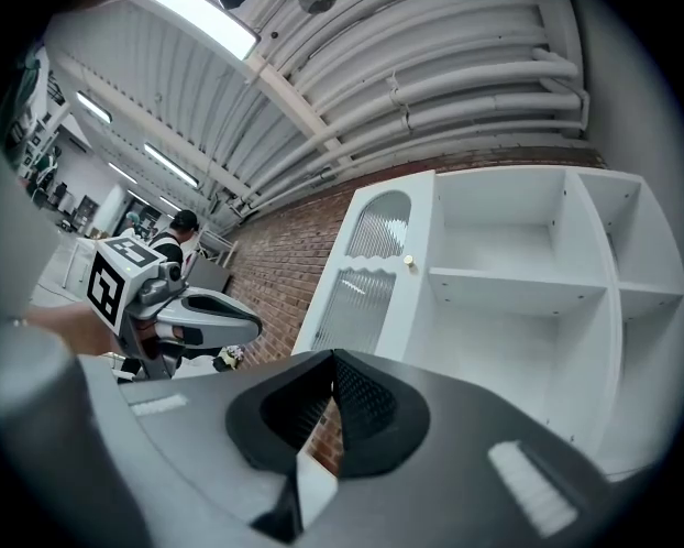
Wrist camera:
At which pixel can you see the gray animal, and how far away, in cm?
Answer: No gray animal in view, so I can't say.
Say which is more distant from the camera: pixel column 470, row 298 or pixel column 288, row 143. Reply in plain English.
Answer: Pixel column 288, row 143 is further away.
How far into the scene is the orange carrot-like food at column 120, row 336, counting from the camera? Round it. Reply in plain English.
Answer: There isn't an orange carrot-like food in this view.
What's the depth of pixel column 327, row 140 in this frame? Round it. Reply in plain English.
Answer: Its depth is about 101 cm.
